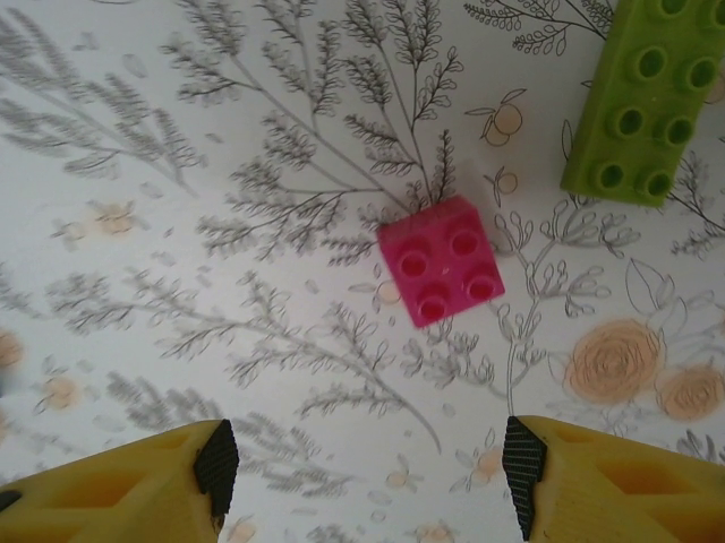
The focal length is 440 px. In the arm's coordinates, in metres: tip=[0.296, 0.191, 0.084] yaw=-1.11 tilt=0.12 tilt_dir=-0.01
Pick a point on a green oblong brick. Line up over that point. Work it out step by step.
Green oblong brick: at (646, 102)
Going straight down, the gripper lands at: (357, 305)
Error right in the picture ≈ 0.087 m
Error up in the picture ≈ 0.068 m
Picture right, in the arm's axes = (cos(yaw), sin(yaw)) = (cos(-1.11), sin(-1.11)) = (0.445, -0.896)
Picture up, in the arm's axes = (-sin(yaw), cos(yaw)) = (0.896, 0.445)
Move = error right × picture right + error up × picture up = 0.087 × (0.445, -0.896) + 0.068 × (0.896, 0.445) = (0.100, -0.048) m
Target = tip + move = (0.296, 0.191) + (0.100, -0.048) = (0.396, 0.143) m
Length of the move = √(0.100² + (-0.048)²) = 0.111 m
Already lined up (within 0.02 m)? 0.111 ≥ 0.02, so no
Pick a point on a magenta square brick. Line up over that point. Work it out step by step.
Magenta square brick: at (438, 261)
Going straight down, the gripper lands at: (357, 305)
Error right in the picture ≈ 0.025 m
Error up in the picture ≈ 0.022 m
Picture right, in the arm's axes = (cos(yaw), sin(yaw)) = (cos(-1.11), sin(-1.11)) = (0.445, -0.896)
Picture up, in the arm's axes = (-sin(yaw), cos(yaw)) = (0.896, 0.445)
Move = error right × picture right + error up × picture up = 0.025 × (0.445, -0.896) + 0.022 × (0.896, 0.445) = (0.031, -0.013) m
Target = tip + move = (0.296, 0.191) + (0.031, -0.013) = (0.327, 0.178) m
Length of the move = √(0.031² + (-0.013)²) = 0.034 m
Already lined up (within 0.02 m)? 0.034 ≥ 0.02, so no
